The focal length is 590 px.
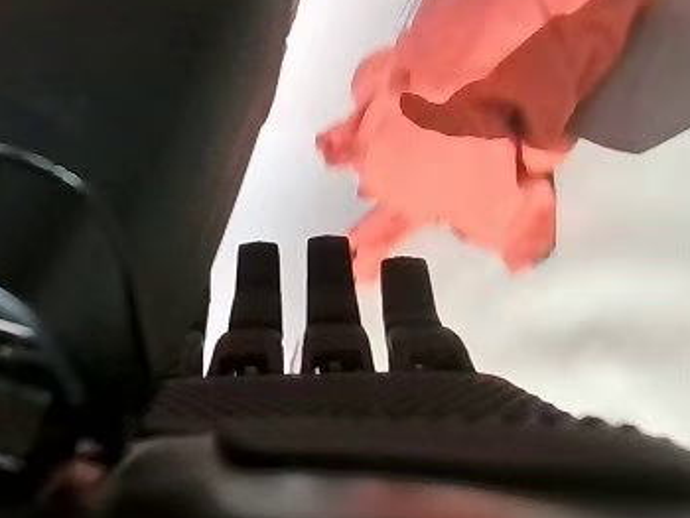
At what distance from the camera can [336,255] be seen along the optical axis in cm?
16.1

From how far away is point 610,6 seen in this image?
1.108 feet

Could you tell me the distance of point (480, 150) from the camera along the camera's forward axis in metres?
0.351

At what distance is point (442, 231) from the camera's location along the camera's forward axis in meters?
0.454

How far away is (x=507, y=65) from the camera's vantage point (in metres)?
0.343
